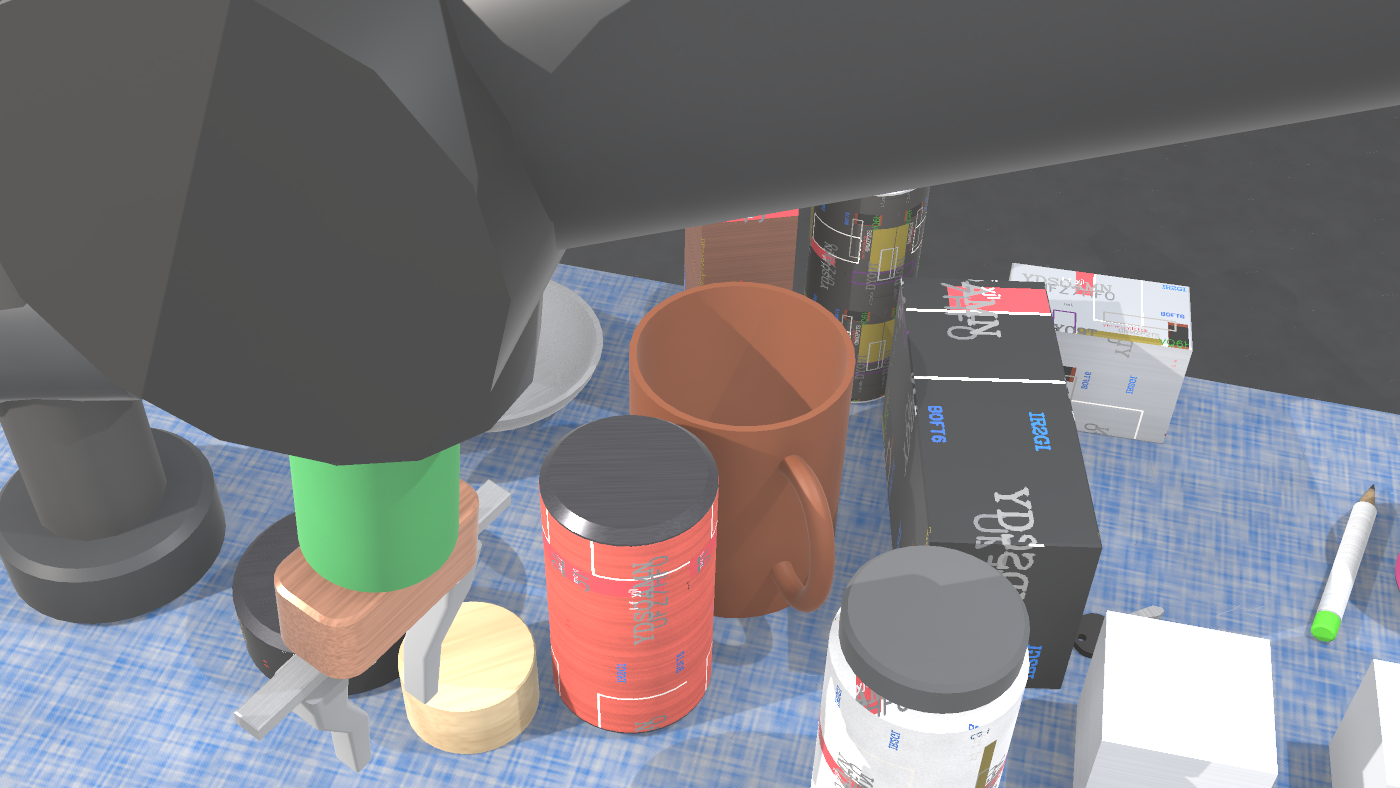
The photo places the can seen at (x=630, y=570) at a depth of 55.1 centimeters.
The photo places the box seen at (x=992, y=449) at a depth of 61.9 centimeters.
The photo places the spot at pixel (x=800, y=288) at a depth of 224.7 centimeters.
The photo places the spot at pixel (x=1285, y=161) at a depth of 251.2 centimeters.
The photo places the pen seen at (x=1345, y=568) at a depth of 68.3 centimeters.
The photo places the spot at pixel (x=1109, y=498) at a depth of 72.5 centimeters.
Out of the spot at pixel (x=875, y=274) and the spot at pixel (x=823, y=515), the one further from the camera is the spot at pixel (x=875, y=274).
